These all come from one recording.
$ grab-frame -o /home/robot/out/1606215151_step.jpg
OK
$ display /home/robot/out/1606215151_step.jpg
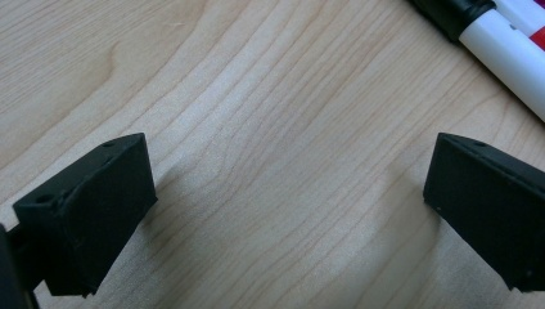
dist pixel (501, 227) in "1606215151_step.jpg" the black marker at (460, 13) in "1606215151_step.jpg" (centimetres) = 9.1
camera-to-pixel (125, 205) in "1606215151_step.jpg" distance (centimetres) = 6.9
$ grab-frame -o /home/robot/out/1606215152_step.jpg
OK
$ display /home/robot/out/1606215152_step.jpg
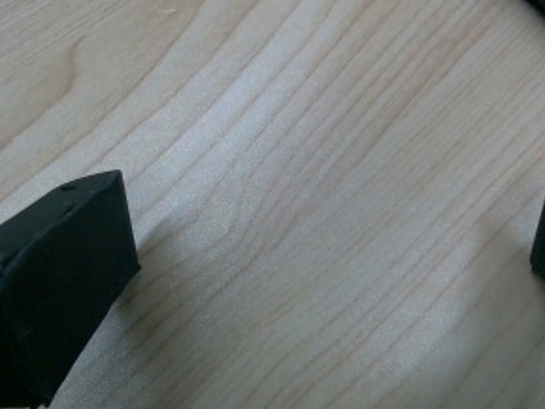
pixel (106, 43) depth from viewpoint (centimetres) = 12.4
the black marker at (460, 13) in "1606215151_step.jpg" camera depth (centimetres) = 11.1
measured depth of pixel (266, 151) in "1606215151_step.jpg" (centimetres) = 10.4
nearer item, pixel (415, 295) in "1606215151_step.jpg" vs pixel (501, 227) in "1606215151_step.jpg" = pixel (501, 227) in "1606215151_step.jpg"
